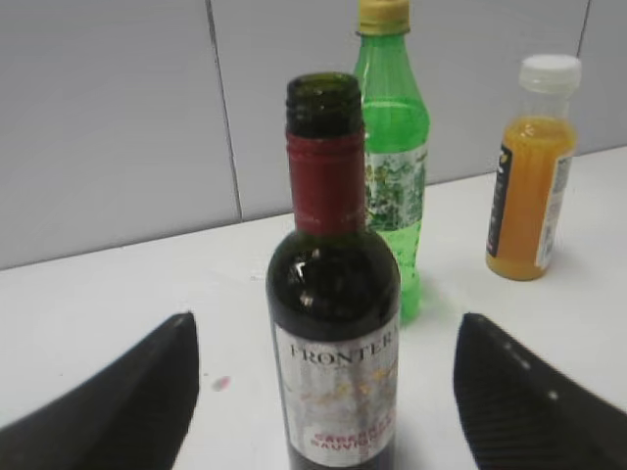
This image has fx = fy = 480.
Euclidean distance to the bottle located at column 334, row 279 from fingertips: 0.066 meters
